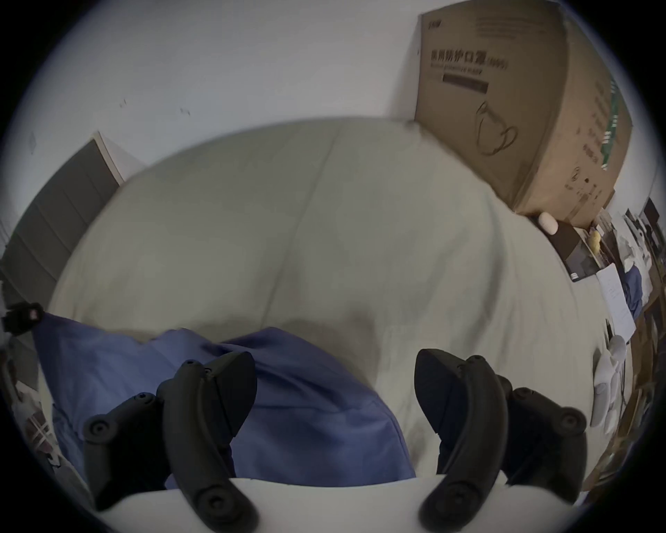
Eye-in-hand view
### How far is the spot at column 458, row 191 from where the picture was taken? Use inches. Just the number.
11.3

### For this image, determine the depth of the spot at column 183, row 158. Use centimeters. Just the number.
50.9

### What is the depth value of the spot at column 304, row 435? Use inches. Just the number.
3.9

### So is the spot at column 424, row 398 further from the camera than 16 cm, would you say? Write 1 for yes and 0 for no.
0

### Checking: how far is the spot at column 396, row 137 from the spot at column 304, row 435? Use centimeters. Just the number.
60.6

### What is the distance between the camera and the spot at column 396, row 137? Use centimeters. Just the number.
44.2

